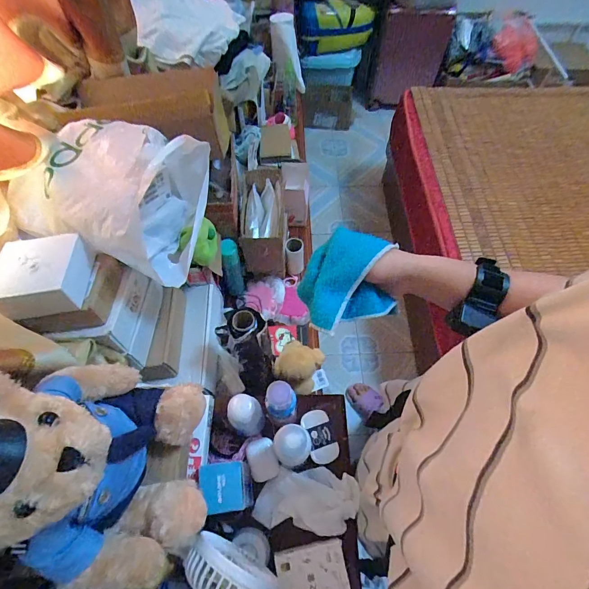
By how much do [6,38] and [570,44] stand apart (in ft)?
8.800

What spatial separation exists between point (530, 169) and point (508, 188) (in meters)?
0.137

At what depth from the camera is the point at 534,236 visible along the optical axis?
109.2 cm

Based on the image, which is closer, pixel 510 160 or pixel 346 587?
pixel 346 587

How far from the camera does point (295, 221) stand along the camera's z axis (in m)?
1.004

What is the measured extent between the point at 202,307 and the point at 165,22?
710mm

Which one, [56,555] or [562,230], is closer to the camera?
[56,555]

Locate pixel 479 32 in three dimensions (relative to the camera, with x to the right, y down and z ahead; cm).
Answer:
(98.8, -140.0, 188.9)

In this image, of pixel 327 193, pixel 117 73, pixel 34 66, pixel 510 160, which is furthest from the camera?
pixel 327 193

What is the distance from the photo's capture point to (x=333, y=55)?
1.860 metres

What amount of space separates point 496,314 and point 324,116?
207.2cm

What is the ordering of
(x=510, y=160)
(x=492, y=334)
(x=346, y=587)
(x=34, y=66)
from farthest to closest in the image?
(x=510, y=160) > (x=34, y=66) > (x=346, y=587) > (x=492, y=334)

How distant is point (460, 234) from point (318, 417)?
0.807 meters

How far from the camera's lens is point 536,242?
1082 millimetres

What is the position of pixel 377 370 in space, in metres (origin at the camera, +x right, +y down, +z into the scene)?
(0.326, 0.300, 1.395)

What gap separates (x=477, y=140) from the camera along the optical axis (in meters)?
1.280

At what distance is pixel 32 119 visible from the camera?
1.982 feet

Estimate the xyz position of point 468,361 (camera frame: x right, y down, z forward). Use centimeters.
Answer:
(14.6, 5.6, 29.7)

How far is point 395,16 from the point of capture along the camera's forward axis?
167.4 cm

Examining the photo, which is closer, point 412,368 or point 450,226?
point 450,226

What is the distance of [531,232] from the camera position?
109.7cm

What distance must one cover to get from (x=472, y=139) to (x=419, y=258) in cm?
110.2

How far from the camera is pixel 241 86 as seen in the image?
105.4 centimetres
